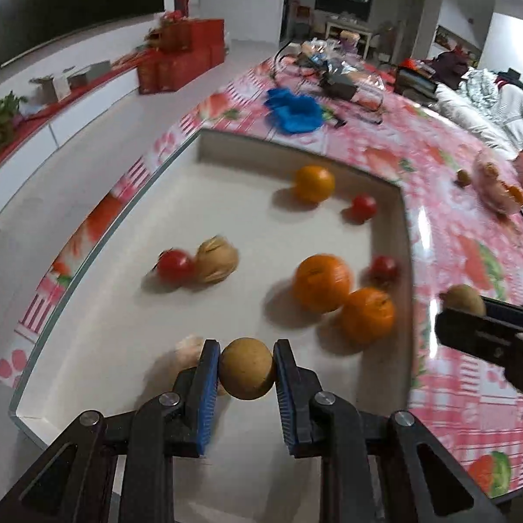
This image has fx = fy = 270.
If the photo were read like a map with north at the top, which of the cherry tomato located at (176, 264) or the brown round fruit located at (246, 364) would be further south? the brown round fruit
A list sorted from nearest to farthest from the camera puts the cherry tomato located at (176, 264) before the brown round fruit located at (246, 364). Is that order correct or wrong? wrong
